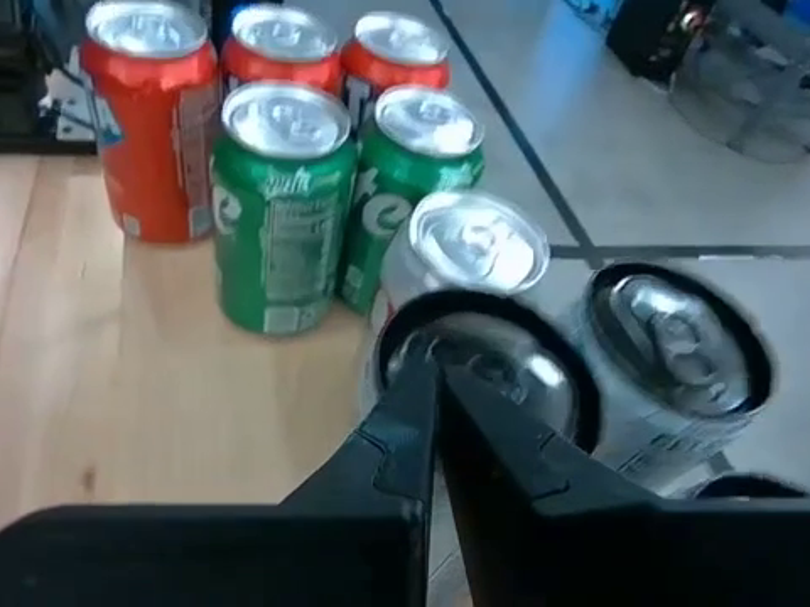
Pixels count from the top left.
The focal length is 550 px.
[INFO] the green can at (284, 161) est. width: 5.8 cm
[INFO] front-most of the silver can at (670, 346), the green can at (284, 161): the silver can
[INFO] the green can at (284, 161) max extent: 12.5 cm
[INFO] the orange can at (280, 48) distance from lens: 27.3 cm
